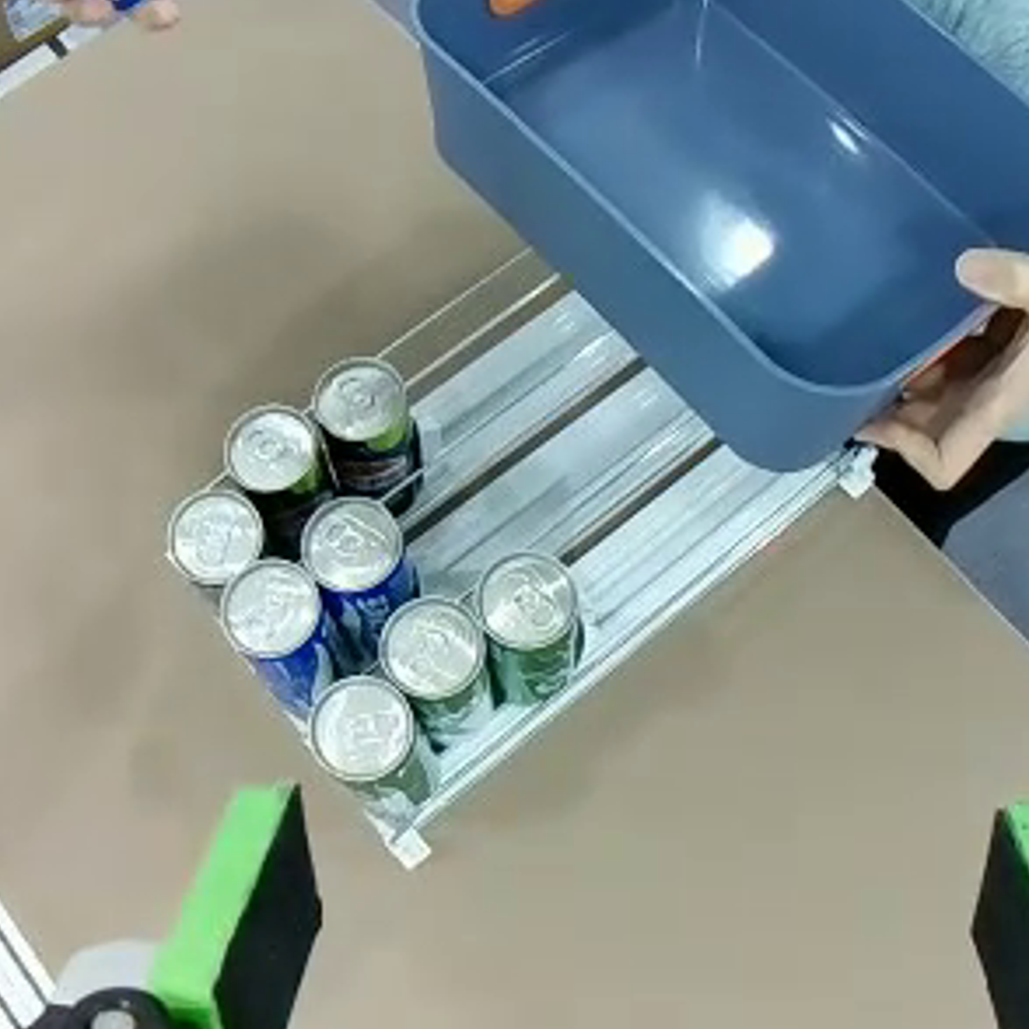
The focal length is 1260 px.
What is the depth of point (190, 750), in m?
0.717
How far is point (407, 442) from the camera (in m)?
0.698
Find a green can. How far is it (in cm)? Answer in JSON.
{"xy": [526, 600], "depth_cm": 61.9}
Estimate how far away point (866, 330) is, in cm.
58.9
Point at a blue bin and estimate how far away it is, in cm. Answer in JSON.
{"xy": [736, 141], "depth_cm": 63.7}
